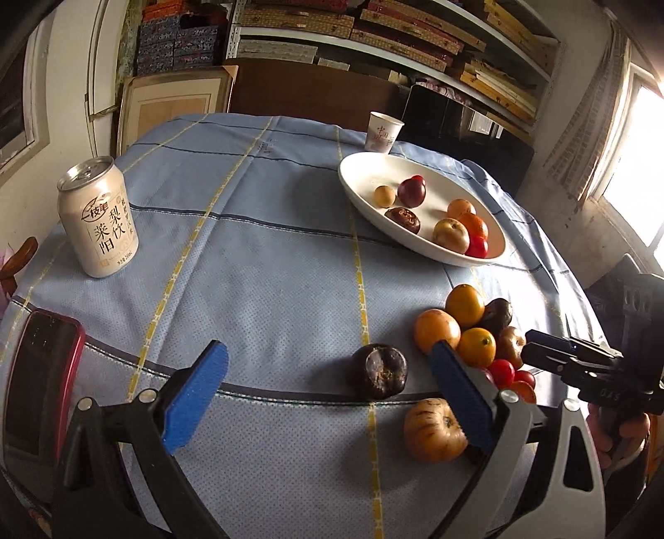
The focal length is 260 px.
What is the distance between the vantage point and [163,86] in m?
0.813

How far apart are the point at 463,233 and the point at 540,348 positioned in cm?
15.0

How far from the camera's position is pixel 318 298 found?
0.669 ft

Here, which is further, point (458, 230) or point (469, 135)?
point (469, 135)

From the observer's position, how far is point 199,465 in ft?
0.327

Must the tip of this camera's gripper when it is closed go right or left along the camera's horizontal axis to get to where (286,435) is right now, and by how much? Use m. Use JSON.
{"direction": "left", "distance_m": 0.024}

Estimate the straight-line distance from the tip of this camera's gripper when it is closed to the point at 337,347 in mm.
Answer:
52

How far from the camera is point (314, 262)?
231 millimetres

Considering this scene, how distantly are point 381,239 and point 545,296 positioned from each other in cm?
29.6

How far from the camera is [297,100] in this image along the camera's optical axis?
3.445 ft

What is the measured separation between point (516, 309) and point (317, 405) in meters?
0.274

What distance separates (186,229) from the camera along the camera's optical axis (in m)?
0.221

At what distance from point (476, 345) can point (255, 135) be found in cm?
48.1

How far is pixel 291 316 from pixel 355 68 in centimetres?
141.2

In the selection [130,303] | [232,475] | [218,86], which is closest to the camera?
[232,475]

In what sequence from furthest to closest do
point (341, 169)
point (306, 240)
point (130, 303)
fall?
point (341, 169), point (306, 240), point (130, 303)

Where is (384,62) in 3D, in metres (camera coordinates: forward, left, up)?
(1.001, -0.299, 1.130)

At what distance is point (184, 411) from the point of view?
6.6 centimetres

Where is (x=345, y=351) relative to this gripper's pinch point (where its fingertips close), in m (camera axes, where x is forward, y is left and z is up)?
(0.047, -0.013, -0.022)

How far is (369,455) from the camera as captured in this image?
0.418 ft

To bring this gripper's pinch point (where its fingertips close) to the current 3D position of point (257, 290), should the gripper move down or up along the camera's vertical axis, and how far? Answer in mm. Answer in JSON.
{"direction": "up", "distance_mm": 21}

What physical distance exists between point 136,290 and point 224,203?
0.451 ft

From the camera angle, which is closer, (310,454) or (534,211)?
(310,454)

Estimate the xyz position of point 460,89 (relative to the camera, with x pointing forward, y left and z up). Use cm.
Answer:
(102.3, -74.6, 104.3)

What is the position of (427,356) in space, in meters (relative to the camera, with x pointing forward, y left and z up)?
(0.187, -0.080, -0.067)

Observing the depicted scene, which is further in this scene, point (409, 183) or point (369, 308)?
point (409, 183)

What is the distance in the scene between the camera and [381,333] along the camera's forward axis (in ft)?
0.641
